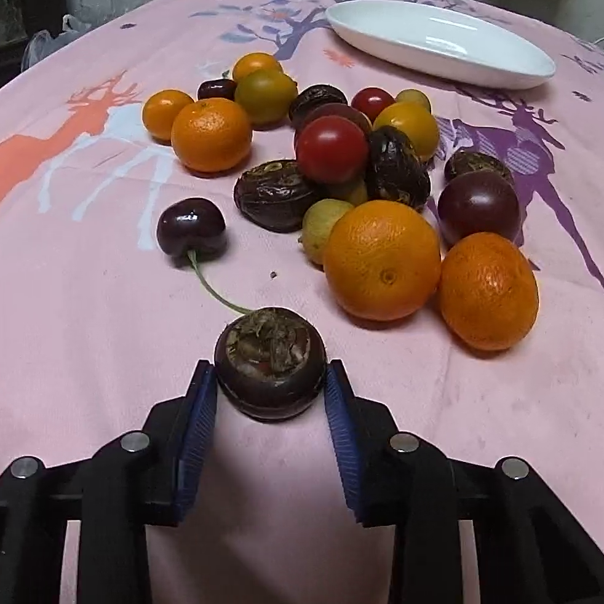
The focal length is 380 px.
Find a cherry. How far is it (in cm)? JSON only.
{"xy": [190, 226], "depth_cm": 15.3}
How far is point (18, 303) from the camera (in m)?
0.153
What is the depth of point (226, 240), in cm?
17.0
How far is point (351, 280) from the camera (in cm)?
12.5
